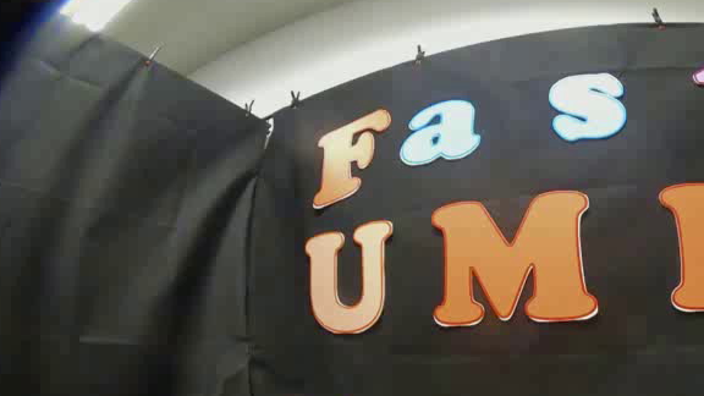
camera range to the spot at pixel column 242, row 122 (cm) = 146.5
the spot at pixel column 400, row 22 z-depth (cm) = 157.5
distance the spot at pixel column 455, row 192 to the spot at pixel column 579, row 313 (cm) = 42.5
